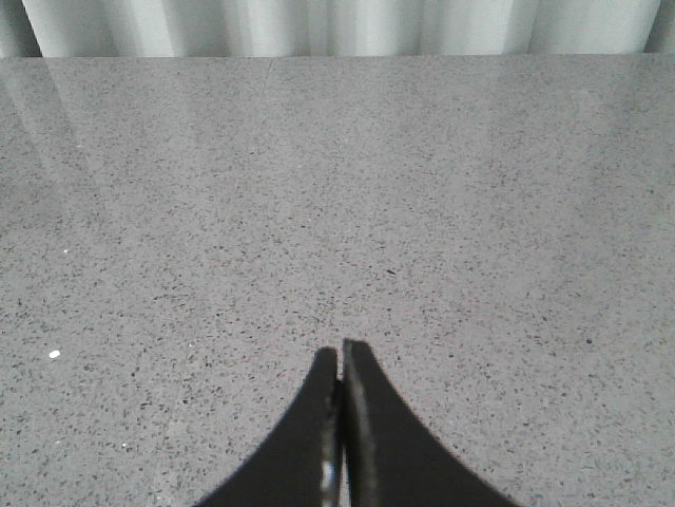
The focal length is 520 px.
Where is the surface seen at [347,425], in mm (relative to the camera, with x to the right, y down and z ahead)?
(2, 32, 91)

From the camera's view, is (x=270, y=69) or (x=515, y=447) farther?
(x=270, y=69)

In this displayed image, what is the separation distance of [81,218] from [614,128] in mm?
475

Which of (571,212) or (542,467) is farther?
(571,212)

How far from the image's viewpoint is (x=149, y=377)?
0.295 m

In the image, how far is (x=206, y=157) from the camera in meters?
0.462

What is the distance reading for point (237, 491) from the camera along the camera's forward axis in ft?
0.211

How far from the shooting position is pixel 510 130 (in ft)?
1.618

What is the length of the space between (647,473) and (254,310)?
0.227 meters

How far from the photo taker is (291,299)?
337 millimetres

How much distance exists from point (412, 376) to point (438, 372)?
1.5cm

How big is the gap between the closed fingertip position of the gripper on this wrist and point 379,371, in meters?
0.020

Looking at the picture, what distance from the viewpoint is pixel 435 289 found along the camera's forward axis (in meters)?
0.342

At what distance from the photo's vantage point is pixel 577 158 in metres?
0.455

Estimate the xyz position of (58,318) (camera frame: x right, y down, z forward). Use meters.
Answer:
(-0.173, 0.048, 0.328)

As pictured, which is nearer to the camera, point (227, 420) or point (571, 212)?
point (227, 420)

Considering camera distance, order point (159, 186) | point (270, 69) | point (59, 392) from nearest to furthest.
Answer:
point (59, 392)
point (159, 186)
point (270, 69)

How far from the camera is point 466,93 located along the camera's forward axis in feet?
1.801

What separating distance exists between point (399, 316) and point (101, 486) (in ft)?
0.602

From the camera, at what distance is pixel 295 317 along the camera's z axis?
1.070 feet

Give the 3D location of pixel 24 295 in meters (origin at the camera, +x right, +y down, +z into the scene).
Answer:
(-0.203, 0.035, 0.343)

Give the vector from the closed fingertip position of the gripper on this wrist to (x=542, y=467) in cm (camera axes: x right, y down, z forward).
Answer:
(9.9, 7.8, 13.9)

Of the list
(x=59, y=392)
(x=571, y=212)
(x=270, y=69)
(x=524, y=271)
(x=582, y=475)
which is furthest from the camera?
(x=270, y=69)

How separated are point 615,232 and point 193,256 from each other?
0.306 meters

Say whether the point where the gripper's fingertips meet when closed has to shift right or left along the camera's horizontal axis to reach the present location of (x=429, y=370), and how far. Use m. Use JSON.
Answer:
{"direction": "right", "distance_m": 0.052}

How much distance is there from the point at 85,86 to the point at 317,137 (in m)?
0.277

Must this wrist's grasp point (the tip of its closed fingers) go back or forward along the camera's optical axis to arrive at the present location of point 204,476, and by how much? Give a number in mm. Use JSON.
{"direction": "forward", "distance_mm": 138}
